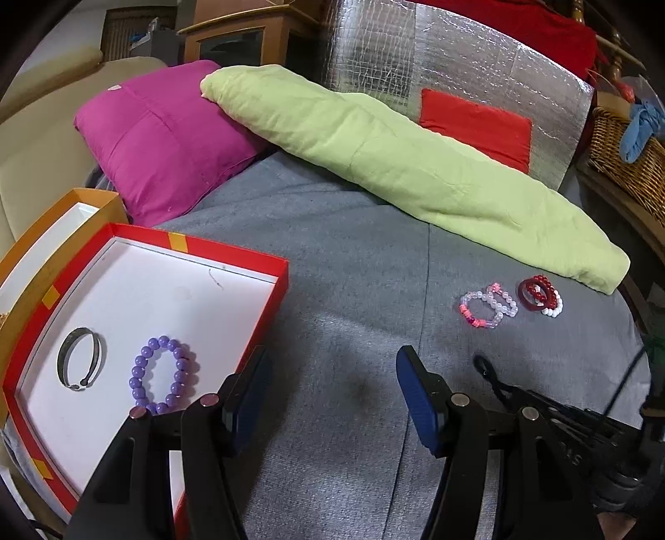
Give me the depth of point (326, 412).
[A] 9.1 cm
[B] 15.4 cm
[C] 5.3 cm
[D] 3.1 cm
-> B
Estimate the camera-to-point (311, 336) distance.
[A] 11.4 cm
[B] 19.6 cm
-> B
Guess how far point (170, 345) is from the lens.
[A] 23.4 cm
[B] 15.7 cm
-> B
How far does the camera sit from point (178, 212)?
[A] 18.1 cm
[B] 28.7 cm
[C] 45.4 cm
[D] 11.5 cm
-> B
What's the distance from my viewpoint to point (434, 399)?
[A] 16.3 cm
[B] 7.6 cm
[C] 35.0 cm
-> B
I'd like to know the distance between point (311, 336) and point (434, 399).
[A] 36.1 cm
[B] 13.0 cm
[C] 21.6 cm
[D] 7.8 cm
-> B
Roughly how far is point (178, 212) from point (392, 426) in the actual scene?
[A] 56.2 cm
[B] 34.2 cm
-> B
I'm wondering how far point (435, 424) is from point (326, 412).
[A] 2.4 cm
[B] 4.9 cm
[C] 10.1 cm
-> C
